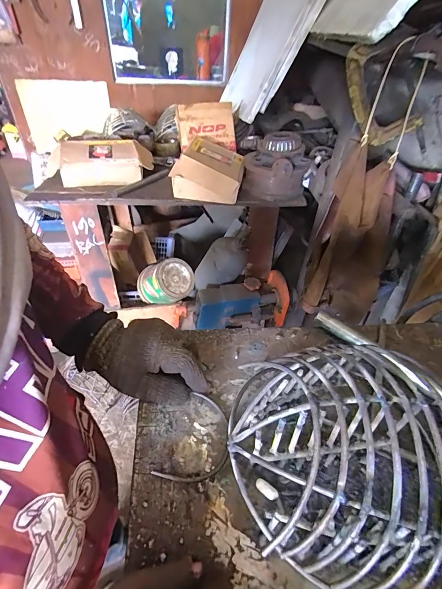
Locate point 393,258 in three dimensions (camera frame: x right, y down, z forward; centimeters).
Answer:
(63.0, -13.1, 119.3)

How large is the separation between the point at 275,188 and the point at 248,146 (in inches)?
12.29

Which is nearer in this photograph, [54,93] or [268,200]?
[268,200]

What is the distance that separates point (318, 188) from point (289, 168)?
0.561 ft

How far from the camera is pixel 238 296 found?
1.252 metres

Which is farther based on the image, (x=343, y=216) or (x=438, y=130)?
(x=438, y=130)

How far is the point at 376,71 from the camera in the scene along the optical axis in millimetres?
776

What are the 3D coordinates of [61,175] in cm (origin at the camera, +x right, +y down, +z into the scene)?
(-53.3, -39.8, 108.9)

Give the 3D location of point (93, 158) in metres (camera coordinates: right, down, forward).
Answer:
(-0.433, -0.461, 1.104)

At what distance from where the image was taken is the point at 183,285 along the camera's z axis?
4.481 feet

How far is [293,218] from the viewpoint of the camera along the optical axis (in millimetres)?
1445

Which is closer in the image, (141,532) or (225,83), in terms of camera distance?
(141,532)

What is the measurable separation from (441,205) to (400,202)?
0.171m

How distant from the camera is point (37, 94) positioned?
1698mm

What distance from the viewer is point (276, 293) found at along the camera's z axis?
1.312 meters

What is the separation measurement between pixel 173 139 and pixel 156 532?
58.76 inches

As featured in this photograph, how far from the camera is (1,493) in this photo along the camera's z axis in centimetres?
21.2

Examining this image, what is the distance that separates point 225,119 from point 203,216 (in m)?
0.562

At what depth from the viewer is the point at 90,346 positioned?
38.5 cm

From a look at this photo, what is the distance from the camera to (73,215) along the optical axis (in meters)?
1.104

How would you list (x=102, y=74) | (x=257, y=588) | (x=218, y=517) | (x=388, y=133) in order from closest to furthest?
(x=257, y=588) → (x=218, y=517) → (x=388, y=133) → (x=102, y=74)

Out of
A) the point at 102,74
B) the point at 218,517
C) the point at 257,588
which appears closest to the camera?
the point at 257,588

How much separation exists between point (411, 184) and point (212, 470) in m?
1.033
